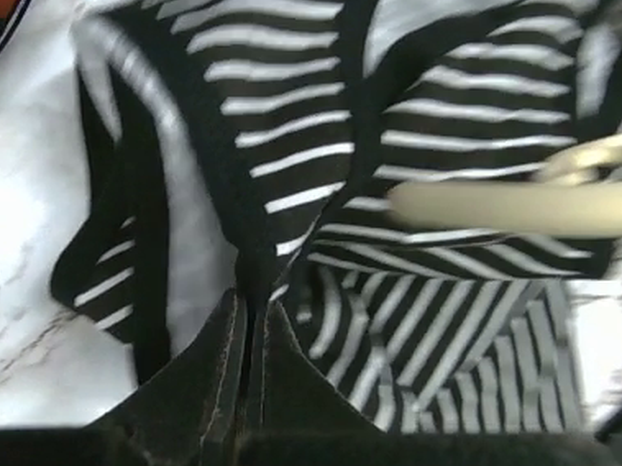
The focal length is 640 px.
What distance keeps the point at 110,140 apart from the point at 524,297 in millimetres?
163

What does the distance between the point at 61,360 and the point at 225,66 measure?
11.9 cm

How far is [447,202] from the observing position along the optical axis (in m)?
0.14

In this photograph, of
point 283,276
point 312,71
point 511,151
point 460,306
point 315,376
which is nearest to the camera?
point 315,376

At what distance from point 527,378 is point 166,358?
0.16m

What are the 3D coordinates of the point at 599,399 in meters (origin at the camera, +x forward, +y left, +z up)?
(0.298, -0.132, -0.076)

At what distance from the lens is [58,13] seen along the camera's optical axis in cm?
21.2

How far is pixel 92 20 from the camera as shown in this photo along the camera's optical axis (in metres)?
0.16

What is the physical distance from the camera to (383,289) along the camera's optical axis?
234 mm

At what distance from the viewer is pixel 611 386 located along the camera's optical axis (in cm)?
30.0

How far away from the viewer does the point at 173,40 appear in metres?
0.15

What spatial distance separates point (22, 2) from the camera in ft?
0.59

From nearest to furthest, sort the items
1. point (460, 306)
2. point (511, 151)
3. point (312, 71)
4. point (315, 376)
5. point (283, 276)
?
point (315, 376) < point (283, 276) < point (312, 71) < point (511, 151) < point (460, 306)

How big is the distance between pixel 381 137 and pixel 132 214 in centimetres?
7.0

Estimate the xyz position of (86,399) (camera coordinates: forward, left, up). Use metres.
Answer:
(0.214, 0.076, -0.056)

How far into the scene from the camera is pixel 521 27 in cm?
18.7

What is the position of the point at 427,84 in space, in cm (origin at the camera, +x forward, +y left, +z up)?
(17.7, -3.2, 4.0)

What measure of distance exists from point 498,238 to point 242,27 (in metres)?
0.10

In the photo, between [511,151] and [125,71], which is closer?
[125,71]

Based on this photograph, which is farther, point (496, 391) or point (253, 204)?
point (496, 391)

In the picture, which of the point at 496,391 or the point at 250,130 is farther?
the point at 496,391

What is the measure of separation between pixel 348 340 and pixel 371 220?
0.140 feet

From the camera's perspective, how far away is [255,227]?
0.14m
